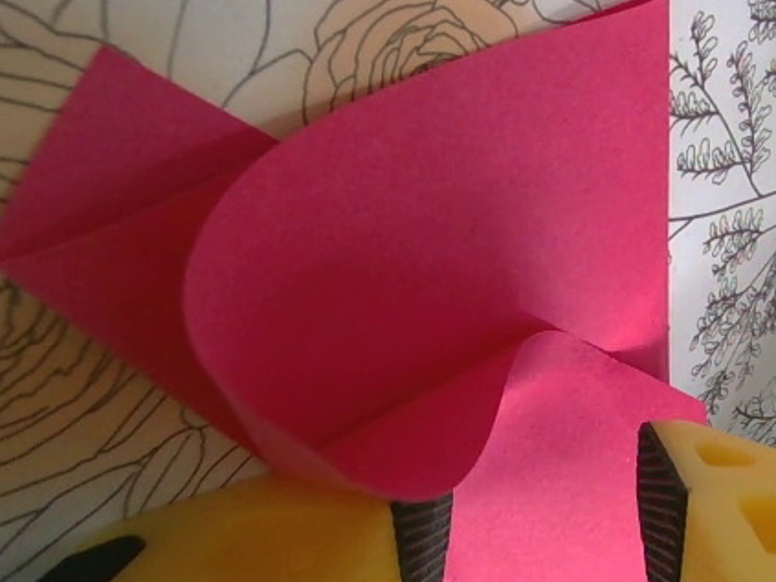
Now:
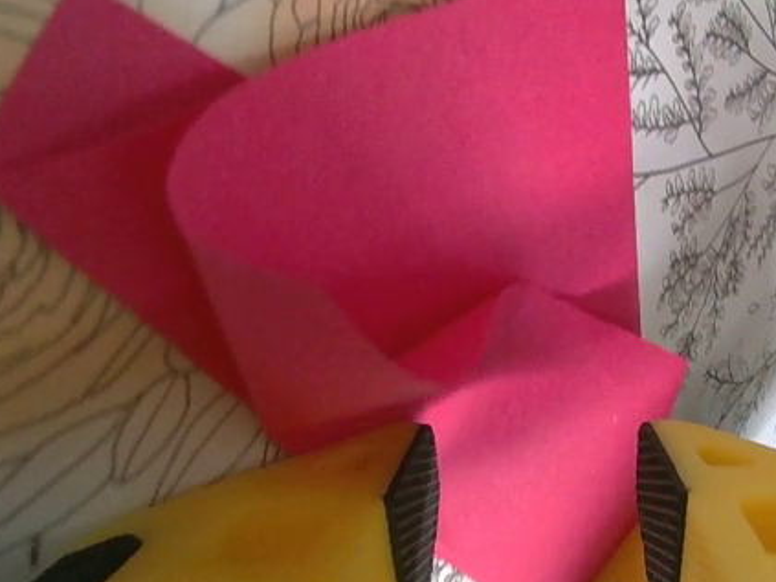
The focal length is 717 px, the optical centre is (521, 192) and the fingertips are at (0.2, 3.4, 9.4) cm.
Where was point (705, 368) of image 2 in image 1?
[734, 405]
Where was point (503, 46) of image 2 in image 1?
[543, 94]
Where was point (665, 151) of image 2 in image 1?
[711, 193]
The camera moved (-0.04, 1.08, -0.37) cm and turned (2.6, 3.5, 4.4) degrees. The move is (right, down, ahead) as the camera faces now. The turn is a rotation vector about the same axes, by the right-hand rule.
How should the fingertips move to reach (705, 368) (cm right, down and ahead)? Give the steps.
Same point in image 1: (734, 405)
Lens distortion: small
Corrected for the turn = (734, 405) rotated by (-2.6, -3.5, -4.4) degrees = (707, 422)
Shift in y = 422 - 368 = 54 px
Pixels from centre = 422 - 192 = 230 px
Depth = (focal length · move down - pixels from centre · move ahead) / shift = (717 · 1.08 - 230 · (-0.37)) / 54 = (774.36 - (-85.1)) / 54 = 859.46 / 54 = 15.9 cm
Right of the camera = (x - centre x) · depth / focal length = (705 - 521) · 15.9 / 717 = 4.1 cm
Down from the camera = (y - centre y) · depth / focal length = (368 - 192) · 15.9 / 717 = 3.9 cm
From the fingertips = (right, down, depth) - fingertips = (4.1, 3.9, 15.9) - (0.2, 3.4, 9.4) = (3.9, 0.5, 6.5) cm
Between the fingers? no
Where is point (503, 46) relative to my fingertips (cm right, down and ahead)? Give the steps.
Same point in image 1: (543, 94)
Lens distortion: small
Corrected for the turn = (543, 94) rotated by (-2.6, -3.5, -4.4) degrees = (493, 127)
Shift in y = 127 - 46 = 81 px
Pixels from centre = 127 - 192 = -65 px
Depth = (focal length · move down - pixels from centre · move ahead) / shift = (717 · 1.08 - (-65) · (-0.37)) / 81 = (774.36 - 24.05) / 81 = 750.31 / 81 = 9.3 cm
Right of the camera = (x - centre x) · depth / focal length = (503 - 521) · 9.3 / 717 = -0.2 cm
Down from the camera = (y - centre y) · depth / focal length = (46 - 192) · 9.3 / 717 = -1.9 cm
From the fingertips = (right, down, depth) - fingertips = (-0.2, -1.9, 9.3) - (0.2, 3.4, 9.4) = (-0.4, -5.3, -0.1) cm
Between the fingers? no
